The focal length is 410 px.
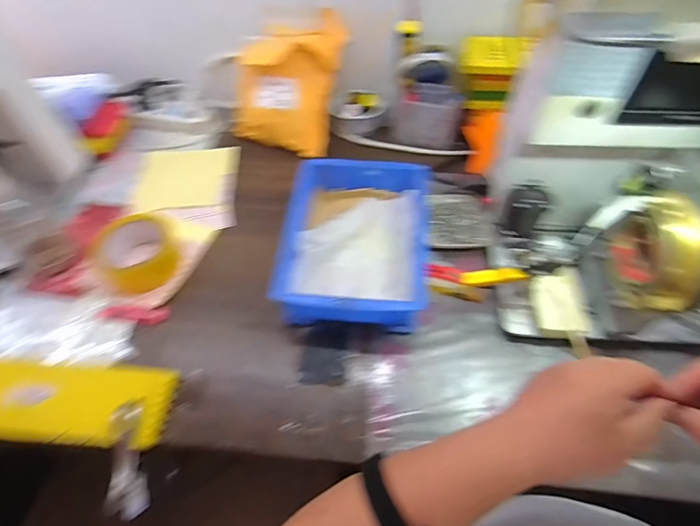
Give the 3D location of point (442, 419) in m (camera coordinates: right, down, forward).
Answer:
(0.106, 0.179, 0.476)

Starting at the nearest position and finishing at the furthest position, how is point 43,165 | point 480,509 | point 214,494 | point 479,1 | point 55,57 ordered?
point 480,509, point 479,1, point 43,165, point 55,57, point 214,494

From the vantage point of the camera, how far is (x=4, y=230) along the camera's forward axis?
56.5cm

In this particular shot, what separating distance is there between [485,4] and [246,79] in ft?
1.243

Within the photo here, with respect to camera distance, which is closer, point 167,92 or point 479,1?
point 479,1

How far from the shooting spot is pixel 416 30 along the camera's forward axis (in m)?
0.571

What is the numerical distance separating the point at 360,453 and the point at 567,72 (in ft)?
1.414

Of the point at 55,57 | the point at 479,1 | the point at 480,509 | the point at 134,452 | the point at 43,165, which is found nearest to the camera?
the point at 480,509

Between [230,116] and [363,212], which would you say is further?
[230,116]

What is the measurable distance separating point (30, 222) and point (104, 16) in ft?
1.301

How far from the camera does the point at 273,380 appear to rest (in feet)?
1.682

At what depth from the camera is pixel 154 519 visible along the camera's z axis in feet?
3.432

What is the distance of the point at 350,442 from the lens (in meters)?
0.452

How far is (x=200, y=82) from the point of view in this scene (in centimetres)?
76.0

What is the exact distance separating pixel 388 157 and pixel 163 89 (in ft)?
1.439

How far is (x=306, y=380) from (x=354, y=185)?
0.299m

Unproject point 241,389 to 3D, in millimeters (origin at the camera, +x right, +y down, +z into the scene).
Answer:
(-132, 154, 507)

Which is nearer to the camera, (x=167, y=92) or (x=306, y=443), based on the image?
(x=306, y=443)

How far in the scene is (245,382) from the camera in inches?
20.21

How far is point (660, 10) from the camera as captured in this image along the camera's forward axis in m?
0.303

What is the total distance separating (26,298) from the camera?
57.6 cm

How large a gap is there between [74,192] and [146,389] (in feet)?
1.314

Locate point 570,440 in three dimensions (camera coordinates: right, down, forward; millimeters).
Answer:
(153, 123, 287)
